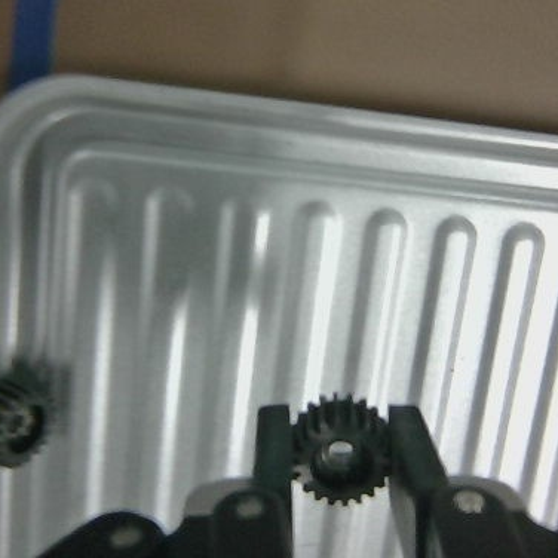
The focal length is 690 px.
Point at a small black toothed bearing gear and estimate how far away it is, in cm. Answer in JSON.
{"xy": [342, 447], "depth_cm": 14.1}
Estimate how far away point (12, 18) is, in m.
0.178
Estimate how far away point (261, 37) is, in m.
0.185
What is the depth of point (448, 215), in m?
0.198
